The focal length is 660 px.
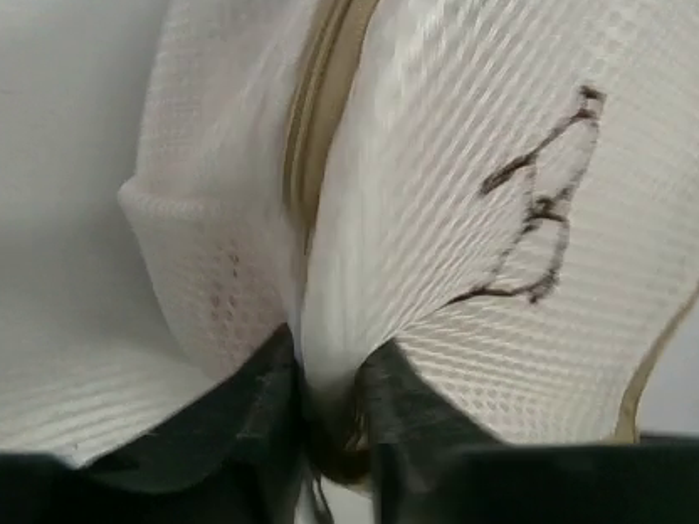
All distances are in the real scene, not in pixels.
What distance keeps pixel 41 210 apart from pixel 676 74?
0.631ft

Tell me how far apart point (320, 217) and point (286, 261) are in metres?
0.013

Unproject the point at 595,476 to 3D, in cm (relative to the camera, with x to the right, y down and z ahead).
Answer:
(1.2, 1.1, 3.3)

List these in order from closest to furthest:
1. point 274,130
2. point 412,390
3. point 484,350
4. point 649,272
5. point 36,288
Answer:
1. point 412,390
2. point 274,130
3. point 484,350
4. point 649,272
5. point 36,288

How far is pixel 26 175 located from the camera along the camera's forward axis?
0.689 feet

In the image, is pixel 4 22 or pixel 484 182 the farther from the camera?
pixel 4 22

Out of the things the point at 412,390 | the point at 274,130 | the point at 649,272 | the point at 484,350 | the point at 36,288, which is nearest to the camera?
the point at 412,390

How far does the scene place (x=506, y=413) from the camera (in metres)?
0.169

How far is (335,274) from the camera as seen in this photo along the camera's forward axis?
0.113m

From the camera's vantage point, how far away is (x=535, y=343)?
0.548ft

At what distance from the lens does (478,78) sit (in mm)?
127

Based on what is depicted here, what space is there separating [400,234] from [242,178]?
3.6 centimetres

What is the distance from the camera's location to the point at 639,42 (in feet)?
0.512

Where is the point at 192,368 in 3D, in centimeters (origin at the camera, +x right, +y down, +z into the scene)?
(-6.0, 4.1, 25.1)

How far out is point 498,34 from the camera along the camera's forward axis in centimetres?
12.7

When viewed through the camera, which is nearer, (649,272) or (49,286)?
(649,272)

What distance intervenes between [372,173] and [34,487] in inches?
3.39

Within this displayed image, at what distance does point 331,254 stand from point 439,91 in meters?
0.037

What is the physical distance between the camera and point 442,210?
0.129m

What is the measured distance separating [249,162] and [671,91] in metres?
0.112

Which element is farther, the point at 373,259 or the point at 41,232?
the point at 41,232

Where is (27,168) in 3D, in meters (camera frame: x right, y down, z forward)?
(-0.103, -0.030, 0.210)

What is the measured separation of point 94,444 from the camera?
0.743 ft
